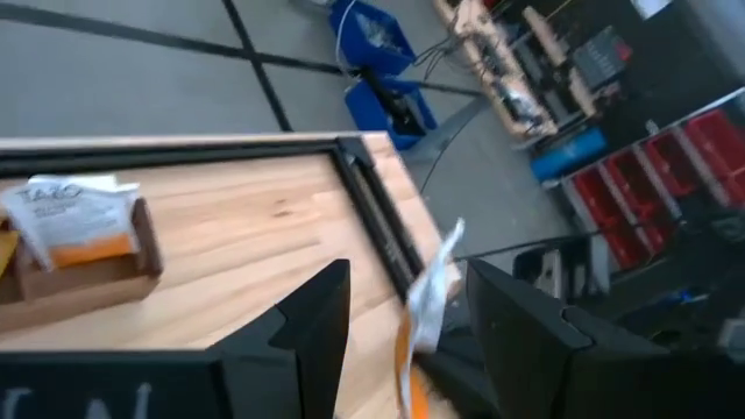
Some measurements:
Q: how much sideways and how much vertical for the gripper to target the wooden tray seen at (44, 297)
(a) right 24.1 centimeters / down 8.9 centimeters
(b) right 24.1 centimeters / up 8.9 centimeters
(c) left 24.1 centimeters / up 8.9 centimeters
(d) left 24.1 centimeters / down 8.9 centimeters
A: (d)
